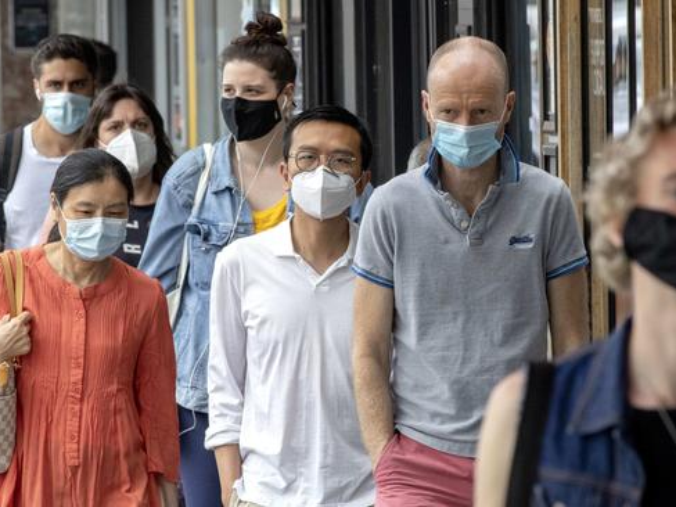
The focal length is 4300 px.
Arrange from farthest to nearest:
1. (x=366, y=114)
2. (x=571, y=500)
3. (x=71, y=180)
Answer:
(x=366, y=114), (x=71, y=180), (x=571, y=500)

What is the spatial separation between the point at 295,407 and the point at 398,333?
67 centimetres

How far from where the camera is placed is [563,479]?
17.9 feet

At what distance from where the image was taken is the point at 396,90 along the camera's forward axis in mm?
18118

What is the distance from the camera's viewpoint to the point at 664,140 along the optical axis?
5551 mm

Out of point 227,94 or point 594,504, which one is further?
point 227,94

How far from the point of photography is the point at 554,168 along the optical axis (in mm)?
14906

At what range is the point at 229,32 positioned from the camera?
1030 inches

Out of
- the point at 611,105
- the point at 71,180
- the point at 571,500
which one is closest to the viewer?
the point at 571,500

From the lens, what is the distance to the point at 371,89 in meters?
19.1

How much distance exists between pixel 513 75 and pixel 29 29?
21.2 metres

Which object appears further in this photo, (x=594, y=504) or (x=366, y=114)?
(x=366, y=114)

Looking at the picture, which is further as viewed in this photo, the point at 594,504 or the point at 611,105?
the point at 611,105

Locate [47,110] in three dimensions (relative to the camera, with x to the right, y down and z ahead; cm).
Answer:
(-104, -51, 1539)

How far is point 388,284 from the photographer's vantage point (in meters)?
9.37

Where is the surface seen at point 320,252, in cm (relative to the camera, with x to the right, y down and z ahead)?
(-4, 0, 1038)

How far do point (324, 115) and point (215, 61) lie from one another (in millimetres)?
16835

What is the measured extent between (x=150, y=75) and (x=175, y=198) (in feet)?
68.4

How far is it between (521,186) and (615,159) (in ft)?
12.7

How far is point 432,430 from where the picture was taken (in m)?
9.24

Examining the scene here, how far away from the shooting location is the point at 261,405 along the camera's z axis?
33.4ft

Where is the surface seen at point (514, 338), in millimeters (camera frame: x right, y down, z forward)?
(379, 183, 9217)

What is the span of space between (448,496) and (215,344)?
1382mm
